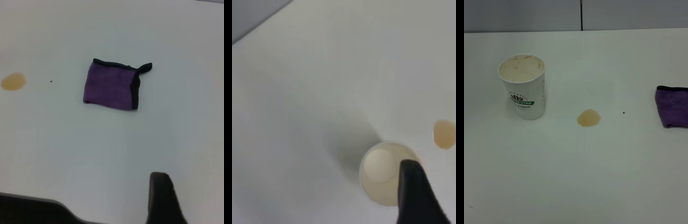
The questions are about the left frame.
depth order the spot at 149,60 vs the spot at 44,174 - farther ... spot at 149,60
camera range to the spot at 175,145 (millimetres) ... 527
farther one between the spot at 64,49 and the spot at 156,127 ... spot at 64,49
